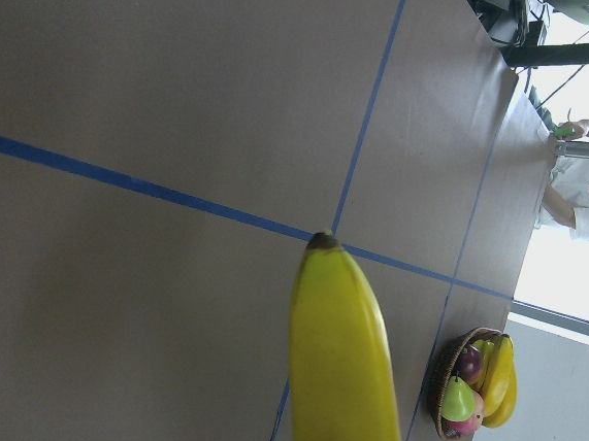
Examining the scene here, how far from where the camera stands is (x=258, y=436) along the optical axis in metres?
0.55

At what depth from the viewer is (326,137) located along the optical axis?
53.3 cm

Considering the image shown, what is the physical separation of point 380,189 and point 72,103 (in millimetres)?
404

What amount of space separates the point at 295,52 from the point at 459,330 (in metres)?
0.70

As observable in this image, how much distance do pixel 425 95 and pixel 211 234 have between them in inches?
15.53

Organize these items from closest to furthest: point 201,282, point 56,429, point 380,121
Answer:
1. point 56,429
2. point 201,282
3. point 380,121

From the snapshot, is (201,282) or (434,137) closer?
(201,282)

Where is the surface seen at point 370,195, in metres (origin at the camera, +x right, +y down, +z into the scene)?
(0.099, -0.033, 0.621)

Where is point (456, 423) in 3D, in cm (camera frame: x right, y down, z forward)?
(30.1, 37.9, 88.0)

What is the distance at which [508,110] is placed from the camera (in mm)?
905

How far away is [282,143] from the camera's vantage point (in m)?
0.48

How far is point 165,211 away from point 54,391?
0.16 metres

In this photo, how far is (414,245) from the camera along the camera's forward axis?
73.6 centimetres

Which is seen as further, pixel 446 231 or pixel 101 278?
pixel 446 231

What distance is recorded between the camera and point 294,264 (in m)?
0.54

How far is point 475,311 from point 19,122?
91.6 cm

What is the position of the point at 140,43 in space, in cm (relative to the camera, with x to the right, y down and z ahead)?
(-11.3, -13.0, 35.6)

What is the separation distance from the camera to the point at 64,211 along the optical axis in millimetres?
338

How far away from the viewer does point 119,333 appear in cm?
38.9

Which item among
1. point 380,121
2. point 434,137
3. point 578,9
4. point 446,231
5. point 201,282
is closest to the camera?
point 201,282

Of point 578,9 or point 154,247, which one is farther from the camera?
point 578,9

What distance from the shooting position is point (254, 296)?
1.631 ft

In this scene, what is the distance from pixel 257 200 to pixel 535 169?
0.86 m
